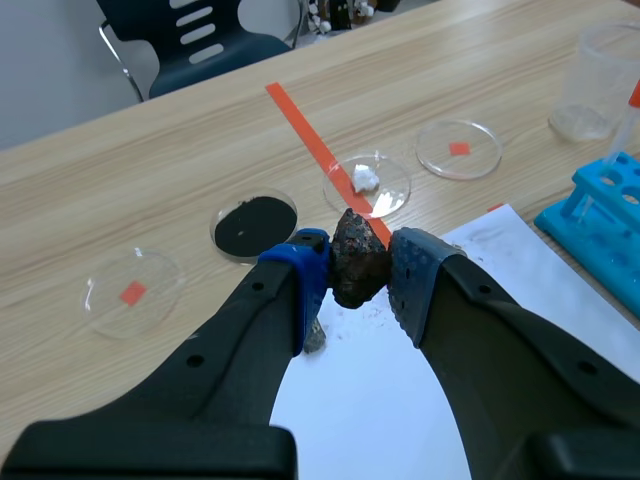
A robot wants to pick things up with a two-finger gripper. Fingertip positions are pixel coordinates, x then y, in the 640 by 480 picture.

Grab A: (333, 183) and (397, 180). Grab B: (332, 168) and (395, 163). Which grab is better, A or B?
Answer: A

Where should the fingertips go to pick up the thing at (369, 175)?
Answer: [[342, 182], [388, 182]]

